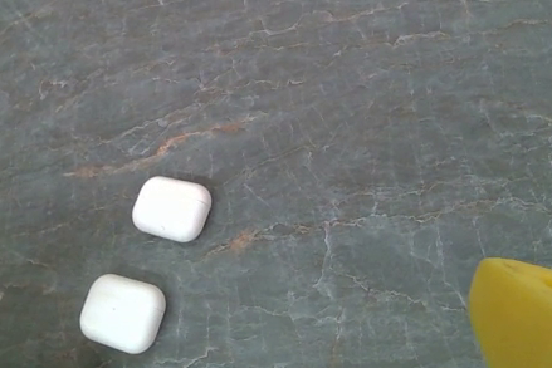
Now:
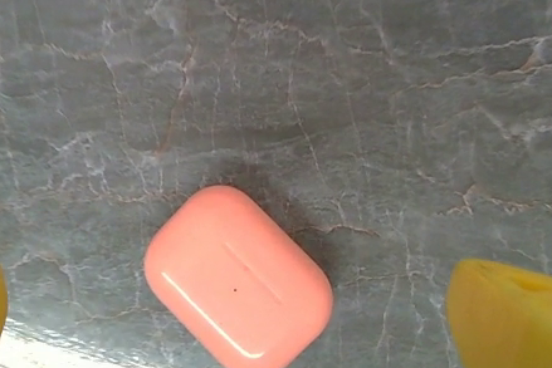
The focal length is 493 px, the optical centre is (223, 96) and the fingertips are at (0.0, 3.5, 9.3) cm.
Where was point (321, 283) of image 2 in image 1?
out of view
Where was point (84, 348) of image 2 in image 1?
out of view
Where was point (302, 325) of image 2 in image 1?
out of view
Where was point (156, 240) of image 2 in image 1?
out of view
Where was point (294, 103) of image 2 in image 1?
[411, 344]
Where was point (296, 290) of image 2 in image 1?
out of view
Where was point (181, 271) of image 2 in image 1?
out of view
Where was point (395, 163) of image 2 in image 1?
out of view
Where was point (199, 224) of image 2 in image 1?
out of view
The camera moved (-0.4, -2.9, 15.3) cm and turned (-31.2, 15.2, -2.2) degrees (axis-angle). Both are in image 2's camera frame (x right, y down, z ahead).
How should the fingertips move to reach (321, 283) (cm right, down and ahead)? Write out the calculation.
Match in image 1: out of view, so can't triangulate
Depth by eye ≈ 15.5 cm
Right of the camera = (x − centre x) × depth / focal length = (321 − 223) × 15.5 / 493 = 3.1 cm
Down from the camera = (y − centre y) × depth / focal length = (283 − 96) × 15.5 / 493 = 5.9 cm
From the fingertips = (right, down, depth) − fingertips = (3.1, 5.9, 15.5) − (0.0, 3.5, 9.3) = (3.1, 2.4, 6.2) cm
Between the fingers? no
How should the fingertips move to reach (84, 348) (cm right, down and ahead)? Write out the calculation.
Match in image 1: out of view, so can't triangulate
Depth by eye ≈ 17.6 cm
Right of the camera = (x − centre x) × depth / focal length = (84 − 223) × 17.6 / 493 = -5.0 cm
Down from the camera = (y − centre y) × depth / focal length = (348 − 96) × 17.6 / 493 = 9.0 cm
From the fingertips = (right, down, depth) − fingertips = (-5.0, 9.0, 17.6) − (0.0, 3.5, 9.3) = (-5.0, 5.5, 8.3) cm
Between the fingers? no
